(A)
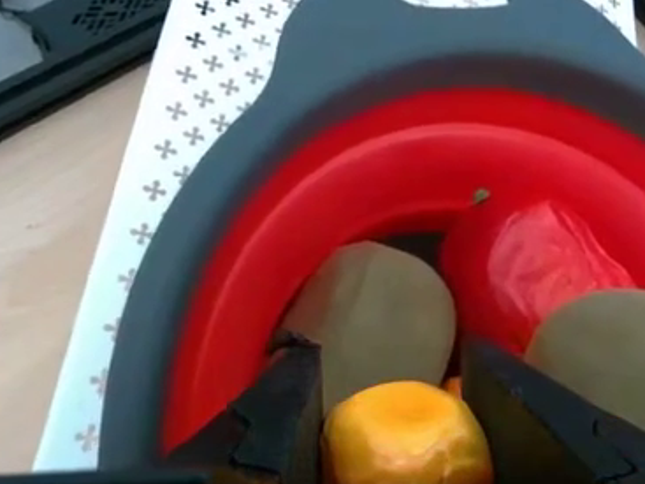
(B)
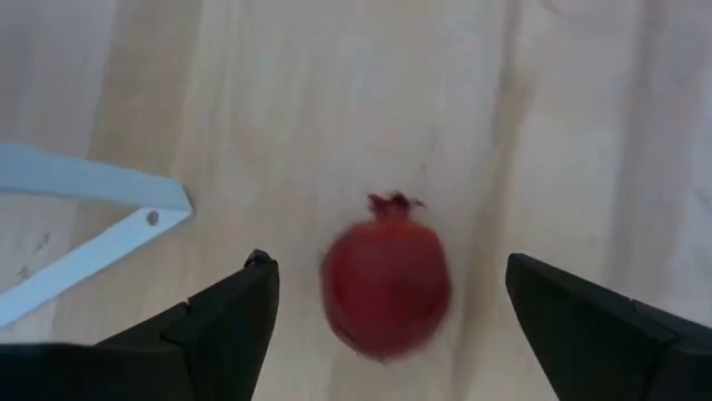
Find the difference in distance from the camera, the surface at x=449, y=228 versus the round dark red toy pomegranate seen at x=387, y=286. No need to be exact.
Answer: 4 cm.
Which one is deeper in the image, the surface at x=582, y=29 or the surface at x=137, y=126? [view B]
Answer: It's the surface at x=137, y=126.
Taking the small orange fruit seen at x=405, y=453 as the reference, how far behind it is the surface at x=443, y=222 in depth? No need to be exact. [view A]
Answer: 9 cm farther.
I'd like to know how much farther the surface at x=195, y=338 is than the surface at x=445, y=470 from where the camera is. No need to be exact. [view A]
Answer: Looks like 4 cm.
